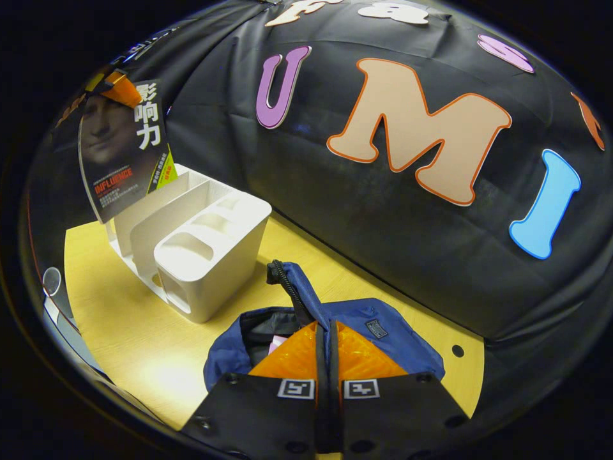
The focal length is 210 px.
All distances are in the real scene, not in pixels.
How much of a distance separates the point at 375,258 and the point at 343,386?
545 millimetres

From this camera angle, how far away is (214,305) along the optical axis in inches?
12.67

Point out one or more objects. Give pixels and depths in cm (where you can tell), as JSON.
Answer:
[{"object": "yellow wooden table", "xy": [131, 332]}, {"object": "pink book", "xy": [273, 345]}, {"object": "blue schoolbag", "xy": [380, 326]}, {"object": "white bookshelf", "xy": [201, 236], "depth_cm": 30.7}]

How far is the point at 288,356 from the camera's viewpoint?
90 millimetres

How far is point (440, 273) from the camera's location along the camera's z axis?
45.1 cm

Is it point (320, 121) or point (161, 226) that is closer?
point (161, 226)

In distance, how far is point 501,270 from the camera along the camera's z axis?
326 millimetres

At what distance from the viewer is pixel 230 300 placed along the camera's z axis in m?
0.38

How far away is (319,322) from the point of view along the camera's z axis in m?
0.13

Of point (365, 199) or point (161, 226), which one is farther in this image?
point (365, 199)

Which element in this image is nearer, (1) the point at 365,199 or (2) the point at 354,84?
(2) the point at 354,84

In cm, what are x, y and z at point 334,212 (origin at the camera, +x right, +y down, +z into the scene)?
(7.9, -5.7, 58.0)

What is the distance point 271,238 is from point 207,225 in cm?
31.1

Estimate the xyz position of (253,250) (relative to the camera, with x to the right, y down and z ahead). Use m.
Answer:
(-0.111, 0.047, 0.419)

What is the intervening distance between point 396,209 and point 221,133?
652 mm

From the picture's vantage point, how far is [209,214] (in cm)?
35.4

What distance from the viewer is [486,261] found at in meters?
0.35

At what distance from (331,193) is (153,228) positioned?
0.45 m
